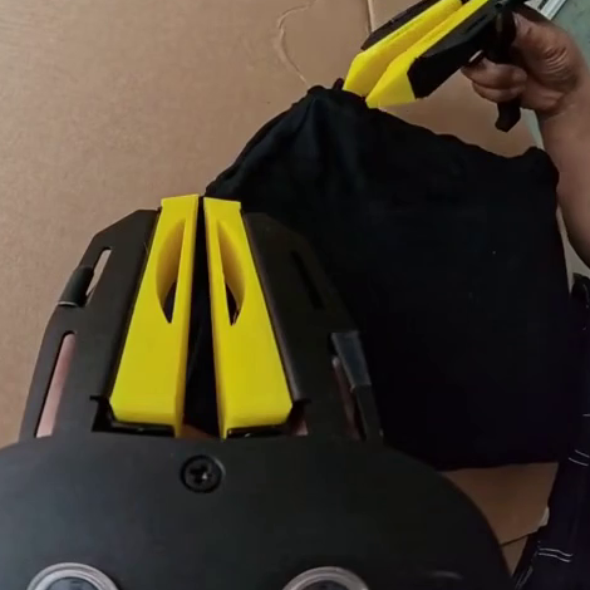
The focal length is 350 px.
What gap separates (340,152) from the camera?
0.707ft

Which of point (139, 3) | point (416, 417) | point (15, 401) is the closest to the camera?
point (15, 401)

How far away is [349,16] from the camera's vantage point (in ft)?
1.069

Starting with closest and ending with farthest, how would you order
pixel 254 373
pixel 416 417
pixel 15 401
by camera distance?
pixel 254 373
pixel 15 401
pixel 416 417

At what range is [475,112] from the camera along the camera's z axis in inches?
13.78

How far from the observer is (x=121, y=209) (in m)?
0.191

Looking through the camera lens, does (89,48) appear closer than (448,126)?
Yes

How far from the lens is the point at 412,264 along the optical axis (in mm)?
213

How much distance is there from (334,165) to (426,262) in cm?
8.3

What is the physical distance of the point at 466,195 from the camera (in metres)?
0.246

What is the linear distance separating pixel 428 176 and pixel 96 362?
9.39 inches

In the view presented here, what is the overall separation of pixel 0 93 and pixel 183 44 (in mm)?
164

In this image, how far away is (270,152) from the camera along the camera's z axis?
203 mm

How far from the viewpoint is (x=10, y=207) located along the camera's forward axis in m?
0.164

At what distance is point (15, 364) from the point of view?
0.499 ft

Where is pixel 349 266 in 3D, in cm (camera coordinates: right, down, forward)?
(3.0, -1.5, 19.9)

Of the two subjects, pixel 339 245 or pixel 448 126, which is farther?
pixel 448 126

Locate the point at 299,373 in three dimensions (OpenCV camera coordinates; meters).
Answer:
(0.001, 0.017, 0.078)

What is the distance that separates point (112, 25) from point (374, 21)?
30.4 cm

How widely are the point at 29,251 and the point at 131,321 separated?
0.148 m

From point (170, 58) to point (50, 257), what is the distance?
0.627 ft

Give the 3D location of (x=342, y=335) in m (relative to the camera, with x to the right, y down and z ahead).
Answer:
(0.011, 0.010, 0.086)

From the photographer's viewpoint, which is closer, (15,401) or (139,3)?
(15,401)
